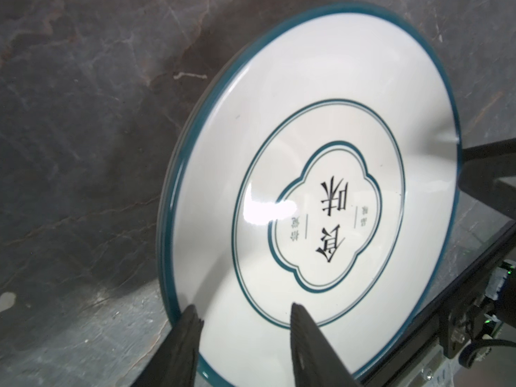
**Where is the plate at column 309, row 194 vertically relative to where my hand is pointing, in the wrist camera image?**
Target offset 0.024 meters up.

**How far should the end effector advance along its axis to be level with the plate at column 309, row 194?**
The plate at column 309, row 194: 0.051 meters.

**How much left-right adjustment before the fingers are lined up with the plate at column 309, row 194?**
Something like 0.037 meters right.

